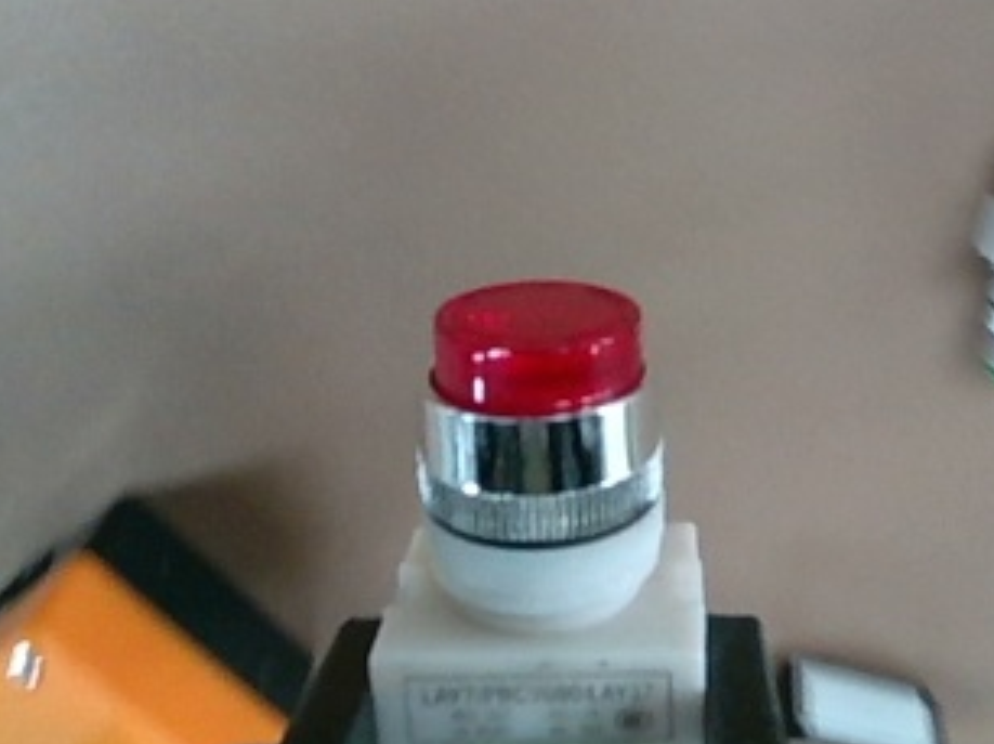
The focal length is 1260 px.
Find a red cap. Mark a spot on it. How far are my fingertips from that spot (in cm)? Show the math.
Where the fingertips would meet: pixel (551, 688), depth ~ 16.4 cm
Red cap: pixel (531, 346), depth ~ 13.4 cm
Ahead = object depth - fingertip depth = 13.4 - 16.4 = -3.0 cm
Right of the fingertips ~ 0.0 cm
Down from the fingertips ~ -4.8 cm
Total distance = sqrt(ahead**2 + right**2 + down**2) = sqrt((-3.0)**2 + 0.0**2 + (-4.8)**2) = 5.7 cm
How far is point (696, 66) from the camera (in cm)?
30.9
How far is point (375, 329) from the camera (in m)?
0.330
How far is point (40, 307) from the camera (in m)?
0.326
